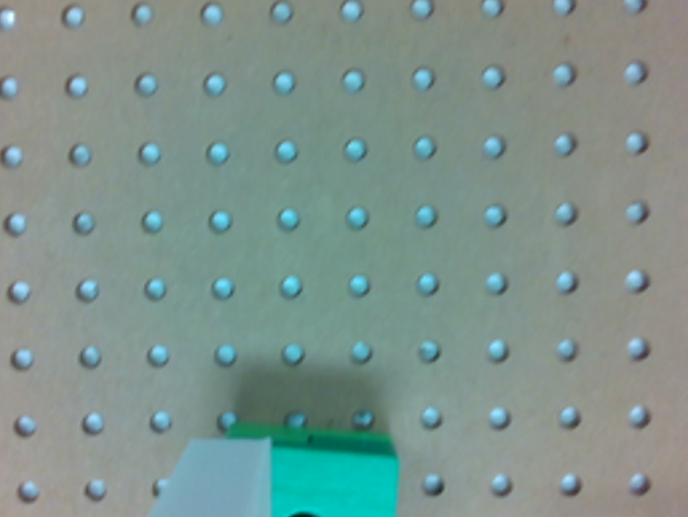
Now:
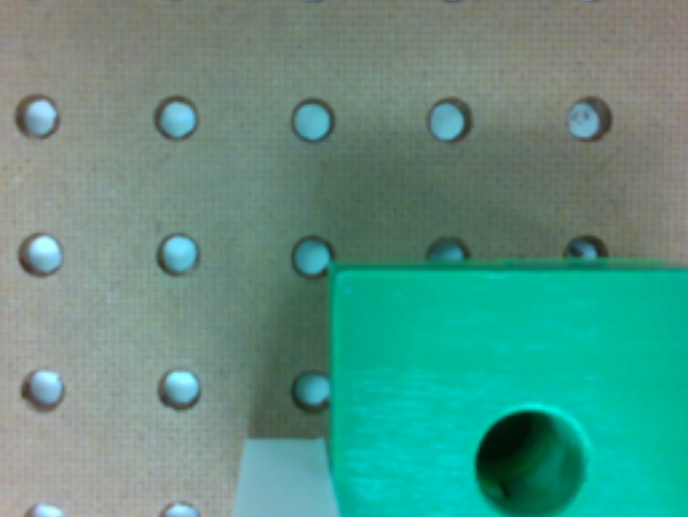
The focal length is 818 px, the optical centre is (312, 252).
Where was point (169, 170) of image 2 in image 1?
[156, 381]
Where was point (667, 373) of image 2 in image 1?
[363, 493]
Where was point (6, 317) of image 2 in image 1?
[77, 454]
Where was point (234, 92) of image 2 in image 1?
[187, 343]
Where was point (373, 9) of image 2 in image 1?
[254, 302]
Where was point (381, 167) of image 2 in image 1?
[260, 377]
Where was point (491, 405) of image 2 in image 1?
[287, 508]
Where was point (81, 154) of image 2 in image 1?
[113, 374]
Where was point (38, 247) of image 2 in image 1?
[92, 419]
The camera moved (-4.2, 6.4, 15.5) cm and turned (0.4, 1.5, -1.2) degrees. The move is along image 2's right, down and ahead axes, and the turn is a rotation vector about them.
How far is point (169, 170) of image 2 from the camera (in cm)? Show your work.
Same point in image 1: (156, 381)
Lens distortion: small
Corrected for the turn = (156, 381) rotated by (-0.4, -1.5, 1.2) degrees = (131, 384)
Shift in y = 384 − 170 = 214 px
Pixels from centre = 384 − 252 = 132 px
Depth = (focal length × move down − pixels from centre × move ahead) / shift = (818 × 6.4 − 132 × 15.5) / 214 = (5235.2 − 2046) / 214 = 3189.2 / 214 = 14.9 cm
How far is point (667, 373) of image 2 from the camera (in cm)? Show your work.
Same point in image 1: (363, 493)
Lens distortion: small
Corrected for the turn = (363, 493) rotated by (-0.4, -1.5, 1.2) degrees = (336, 500)
Shift in x = 336 − 667 = -331 px
Pixels from centre = 336 − 312 = 24 px
Depth = (focal length × move right − pixels from centre × move ahead) / shift = (818 × (-4.2) − 24 × 15.5) / (-331) = (-3435.6 − 372) / (-331) = -3807.6 / (-331) = 11.5 cm
